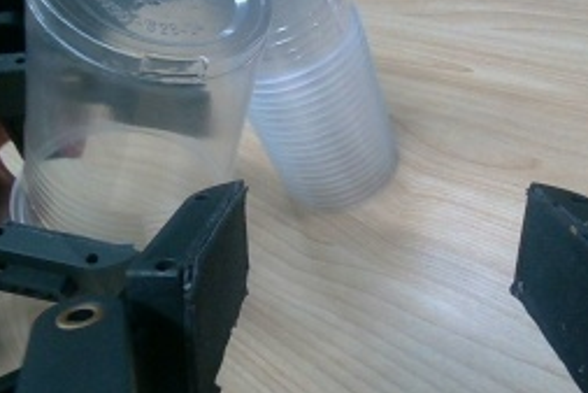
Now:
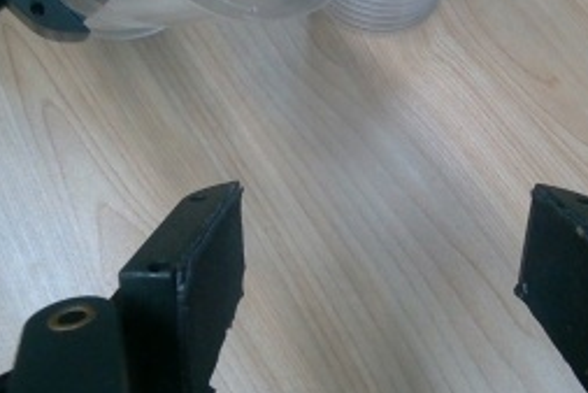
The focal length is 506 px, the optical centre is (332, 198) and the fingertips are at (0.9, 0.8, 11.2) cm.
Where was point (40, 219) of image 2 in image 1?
out of view
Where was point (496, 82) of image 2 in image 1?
[483, 190]
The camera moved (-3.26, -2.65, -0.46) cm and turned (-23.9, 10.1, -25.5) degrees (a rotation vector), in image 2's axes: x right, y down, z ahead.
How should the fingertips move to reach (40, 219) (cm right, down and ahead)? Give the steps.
In image 1: out of view, so can't triangulate
Depth ≈ 21.5 cm
Right of the camera = (x - centre x) × depth / focal length = (40 - 332) × 21.5 / 506 = -12.4 cm
Down from the camera = (y - centre y) × depth / focal length = (219 - 198) × 21.5 / 506 = 0.9 cm
Offset = (right, down, depth) - fingertips = (-12.4, 0.9, 21.5) - (0.9, 0.8, 11.2) = (-13.3, 0.1, 10.3) cm
Would closing now pinch that exact spot? no
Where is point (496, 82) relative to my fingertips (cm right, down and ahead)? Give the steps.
In image 1: (483, 190)
Lens distortion: small
With the camera's turn undone = (483, 190) rotated by (23.9, -10.1, 25.5) degrees = (435, 28)
Parallax in x = 435 - 496 = -61 px
Pixels from centre = 435 - 332 = 103 px
Depth = (focal length × move right - pixels from centre × move ahead) / parallax = (506 × (-3.26) - 103 × (-0.46)) / (-61) = (-1649.56 - (-47.38)) / (-61) = -1602.18 / (-61) = 26.3 cm
Right of the camera = (x - centre x) × depth / focal length = (496 - 332) × 26.3 / 506 = 8.5 cm
Down from the camera = (y - centre y) × depth / focal length = (82 - 198) × 26.3 / 506 = -6.0 cm
Offset = (right, down, depth) - fingertips = (8.5, -6.0, 26.3) - (0.9, 0.8, 11.2) = (7.6, -6.8, 15.1) cm
Would closing now pinch that exact spot? no
